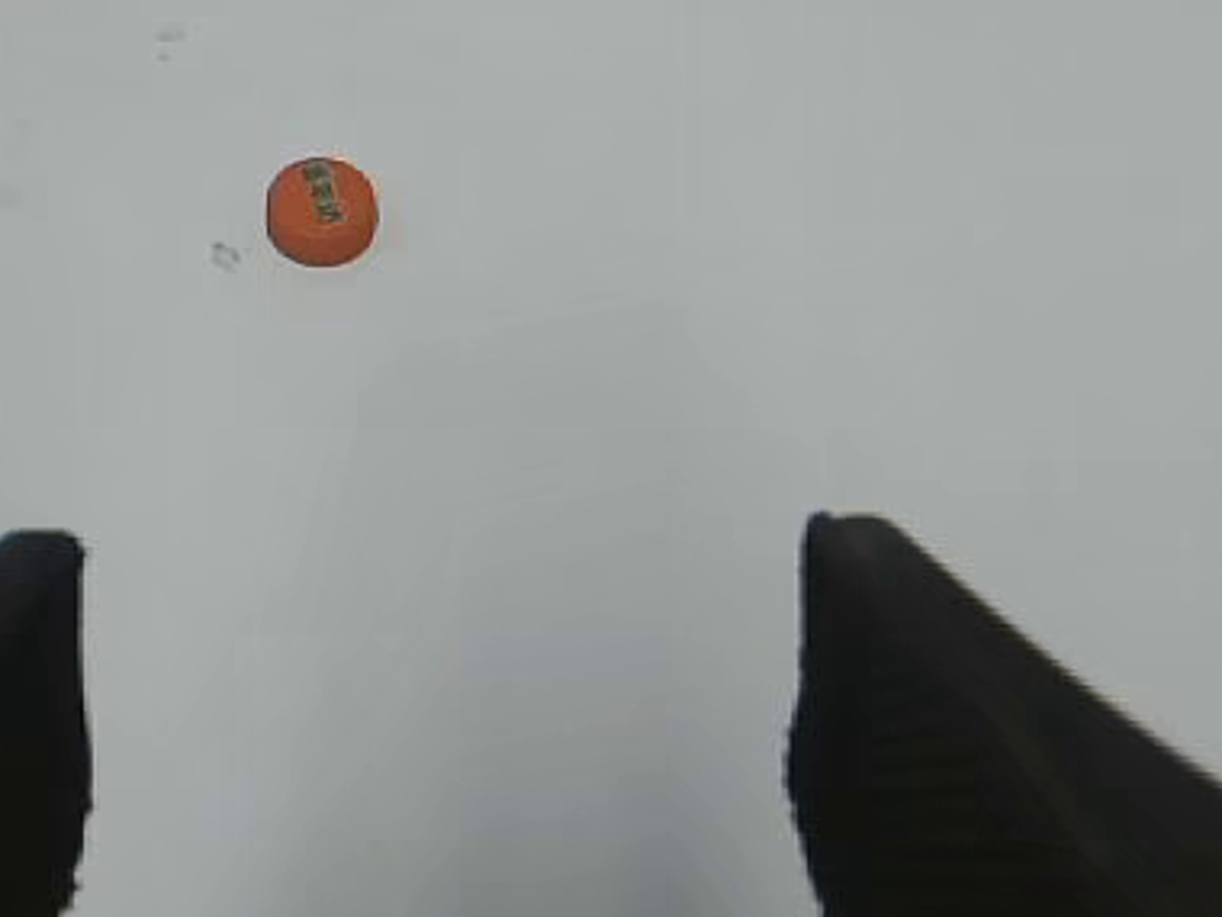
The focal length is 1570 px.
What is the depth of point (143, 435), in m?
0.383
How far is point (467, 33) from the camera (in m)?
0.473
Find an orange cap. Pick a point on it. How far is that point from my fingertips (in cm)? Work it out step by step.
Where the fingertips would meet: pixel (451, 649), depth: about 12.1 cm
Orange cap: pixel (319, 201), depth: about 41.3 cm
Forward = object depth - fingertip depth = 41.3 - 12.1 = 29.2 cm
Right of the fingertips: about -3.7 cm
Down from the fingertips: about -5.6 cm
Straight-line distance = sqrt(forward^2 + right^2 + down^2) = sqrt(29.2^2 + (-3.7)^2 + (-5.6)^2) = 30.0 cm
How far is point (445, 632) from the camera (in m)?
0.361
